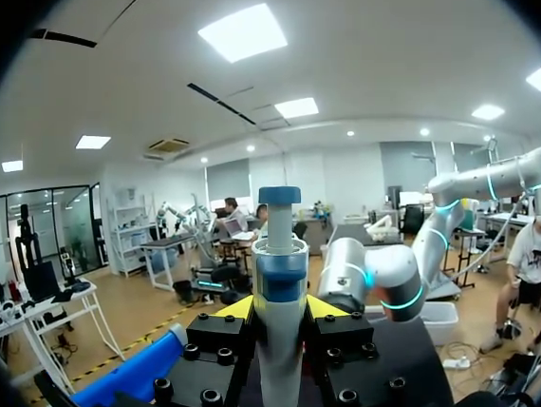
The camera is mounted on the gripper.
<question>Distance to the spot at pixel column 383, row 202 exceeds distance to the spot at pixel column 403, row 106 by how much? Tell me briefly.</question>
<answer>215cm behind.</answer>
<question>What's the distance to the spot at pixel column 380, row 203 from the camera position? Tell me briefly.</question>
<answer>Estimated at 475cm.</answer>
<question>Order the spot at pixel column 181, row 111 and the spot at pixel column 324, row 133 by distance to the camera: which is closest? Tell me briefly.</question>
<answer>Should be the spot at pixel column 181, row 111.</answer>
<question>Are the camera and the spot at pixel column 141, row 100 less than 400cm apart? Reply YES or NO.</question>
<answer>YES</answer>
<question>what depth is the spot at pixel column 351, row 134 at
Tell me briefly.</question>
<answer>Roughly 412cm from the viewpoint.</answer>
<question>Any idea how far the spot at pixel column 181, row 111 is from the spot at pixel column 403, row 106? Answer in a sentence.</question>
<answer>They're about 350cm apart.</answer>
